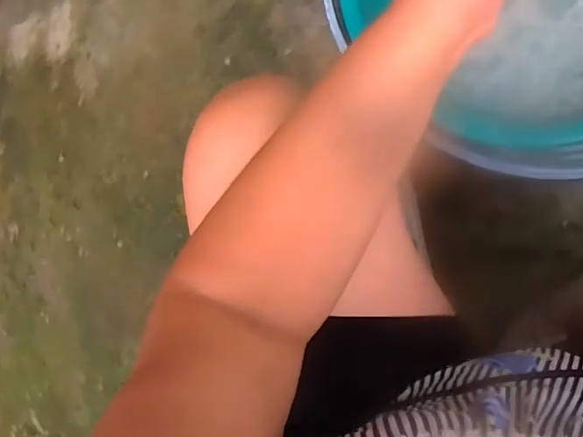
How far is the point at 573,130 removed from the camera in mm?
476

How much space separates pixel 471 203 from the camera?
75.8cm

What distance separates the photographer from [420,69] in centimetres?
27.9

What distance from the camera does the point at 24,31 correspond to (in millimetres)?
1173

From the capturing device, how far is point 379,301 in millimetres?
408

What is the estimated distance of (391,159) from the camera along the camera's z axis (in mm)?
308

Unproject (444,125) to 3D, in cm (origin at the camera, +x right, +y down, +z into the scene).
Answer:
(15.2, -9.3, 51.6)

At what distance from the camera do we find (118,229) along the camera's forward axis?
1.022m

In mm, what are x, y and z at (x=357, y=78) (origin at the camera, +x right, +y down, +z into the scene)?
(35, -75, 286)

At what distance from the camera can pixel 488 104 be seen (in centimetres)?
49.3

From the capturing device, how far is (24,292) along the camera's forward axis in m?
1.159
